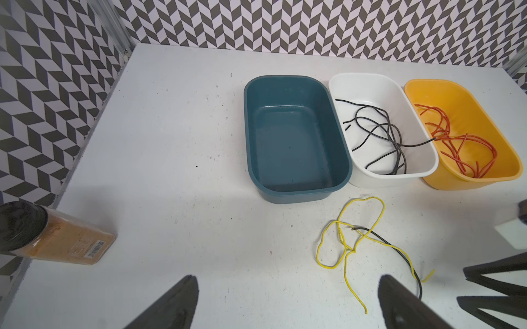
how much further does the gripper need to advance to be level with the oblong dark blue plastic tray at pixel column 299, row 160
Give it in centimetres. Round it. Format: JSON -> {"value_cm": 28}
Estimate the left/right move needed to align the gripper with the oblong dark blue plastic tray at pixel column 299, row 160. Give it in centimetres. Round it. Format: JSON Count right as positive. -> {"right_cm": 4}
